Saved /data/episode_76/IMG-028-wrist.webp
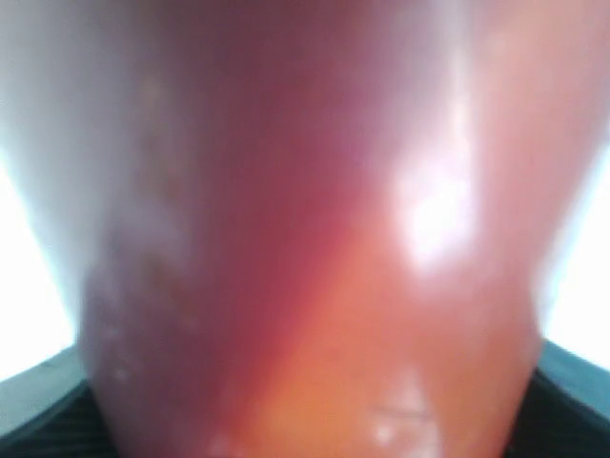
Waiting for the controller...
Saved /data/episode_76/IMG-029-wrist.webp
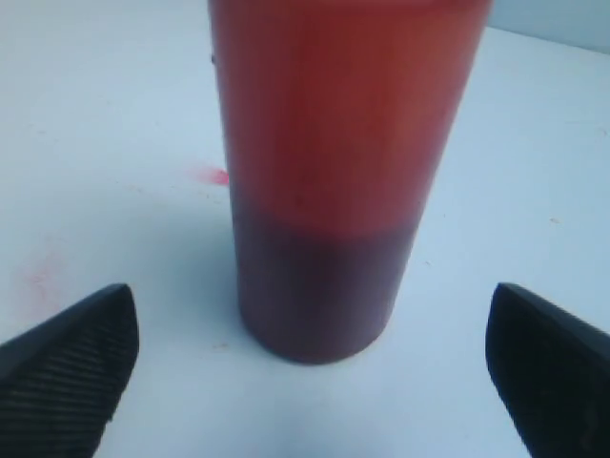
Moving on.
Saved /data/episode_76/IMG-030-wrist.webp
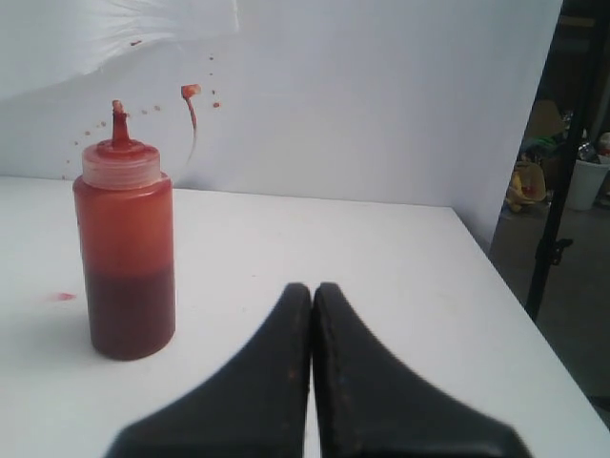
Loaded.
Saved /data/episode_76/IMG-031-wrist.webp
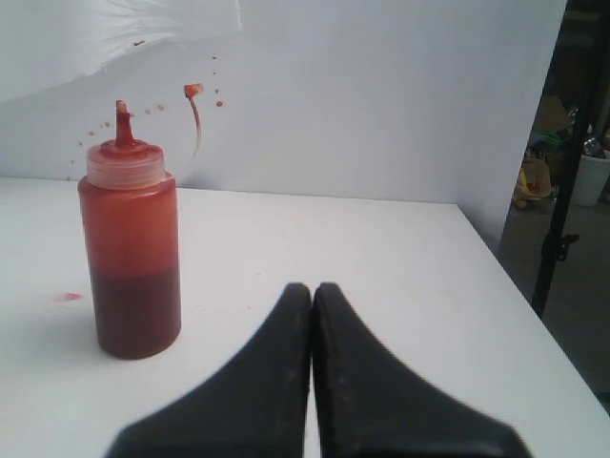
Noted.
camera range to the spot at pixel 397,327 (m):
0.466
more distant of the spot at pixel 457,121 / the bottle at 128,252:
spot at pixel 457,121
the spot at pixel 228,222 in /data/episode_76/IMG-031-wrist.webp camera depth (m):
0.654
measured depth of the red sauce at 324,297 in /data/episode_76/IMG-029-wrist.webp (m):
0.168
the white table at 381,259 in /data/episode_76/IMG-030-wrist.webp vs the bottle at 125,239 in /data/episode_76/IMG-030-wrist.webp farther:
white table
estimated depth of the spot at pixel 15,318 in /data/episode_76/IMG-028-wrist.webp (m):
0.376
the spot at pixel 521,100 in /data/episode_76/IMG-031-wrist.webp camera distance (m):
0.655
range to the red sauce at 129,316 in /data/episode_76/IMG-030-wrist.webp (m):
0.384
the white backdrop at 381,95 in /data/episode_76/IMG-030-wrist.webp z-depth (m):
0.663
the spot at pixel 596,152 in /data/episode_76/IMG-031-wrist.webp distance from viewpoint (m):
2.718
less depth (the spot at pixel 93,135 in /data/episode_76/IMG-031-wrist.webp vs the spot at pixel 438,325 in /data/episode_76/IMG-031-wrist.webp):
spot at pixel 438,325 in /data/episode_76/IMG-031-wrist.webp
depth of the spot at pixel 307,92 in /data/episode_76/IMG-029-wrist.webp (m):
0.110
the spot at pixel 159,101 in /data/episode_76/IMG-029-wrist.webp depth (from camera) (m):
0.337
